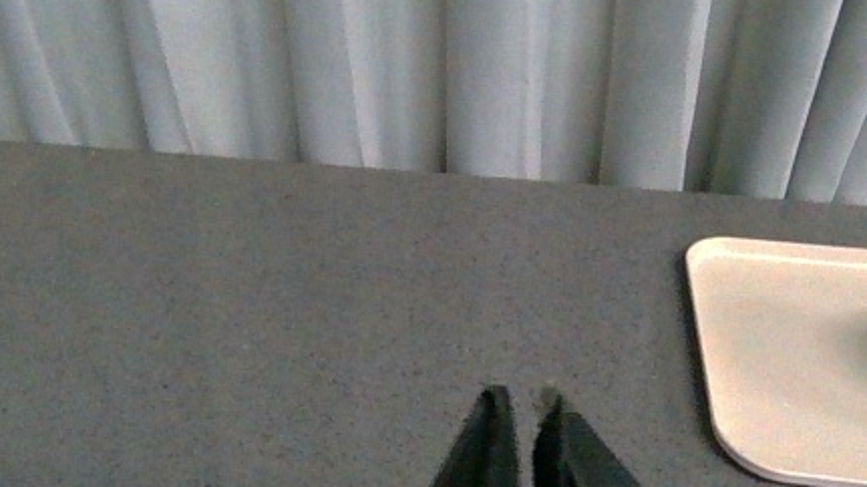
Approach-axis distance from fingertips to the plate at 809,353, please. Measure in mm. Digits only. 312
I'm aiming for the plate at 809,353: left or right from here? right
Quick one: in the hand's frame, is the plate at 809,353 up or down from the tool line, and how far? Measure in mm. down: 233
